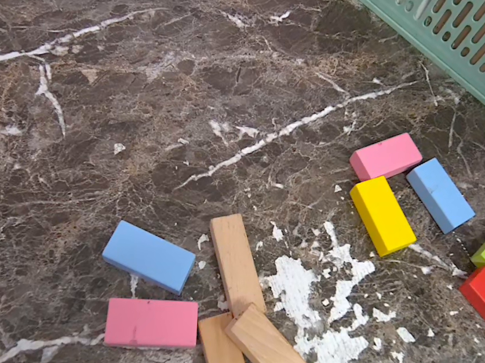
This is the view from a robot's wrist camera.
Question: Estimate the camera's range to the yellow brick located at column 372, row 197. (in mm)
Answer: About 329 mm

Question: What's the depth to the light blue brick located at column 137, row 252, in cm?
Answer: About 28.1 cm

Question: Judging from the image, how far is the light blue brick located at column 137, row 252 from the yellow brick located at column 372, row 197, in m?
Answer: About 0.196 m

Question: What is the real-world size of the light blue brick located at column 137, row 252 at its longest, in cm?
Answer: About 6.1 cm

